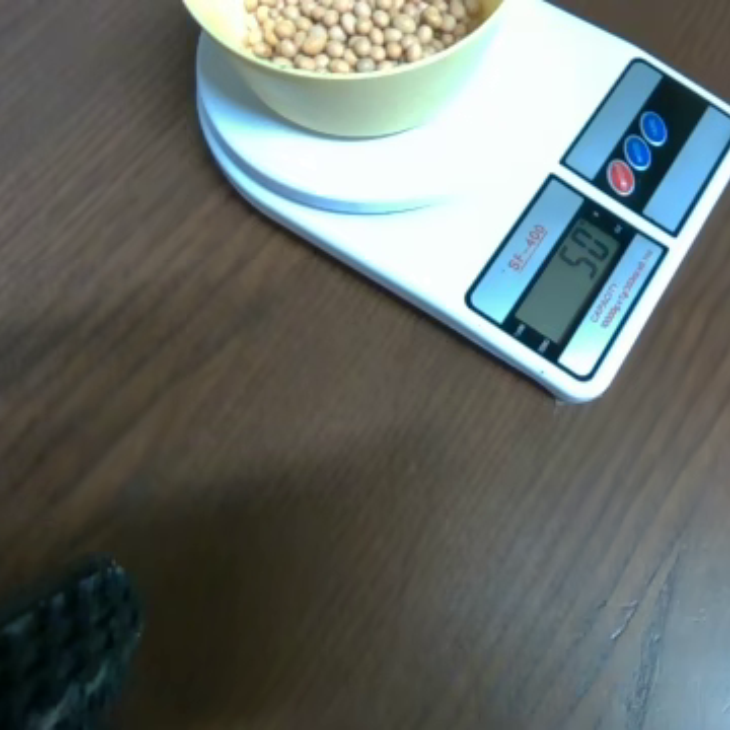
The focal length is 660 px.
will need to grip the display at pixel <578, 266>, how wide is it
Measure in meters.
0.020 meters
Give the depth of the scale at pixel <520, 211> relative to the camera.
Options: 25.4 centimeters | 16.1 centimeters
25.4 centimeters
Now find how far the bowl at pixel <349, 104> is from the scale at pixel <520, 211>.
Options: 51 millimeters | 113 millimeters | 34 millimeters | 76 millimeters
76 millimeters
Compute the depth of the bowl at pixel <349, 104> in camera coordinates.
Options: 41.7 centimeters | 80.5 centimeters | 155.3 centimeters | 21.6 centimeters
21.6 centimeters
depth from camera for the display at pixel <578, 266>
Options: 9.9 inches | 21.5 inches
9.9 inches
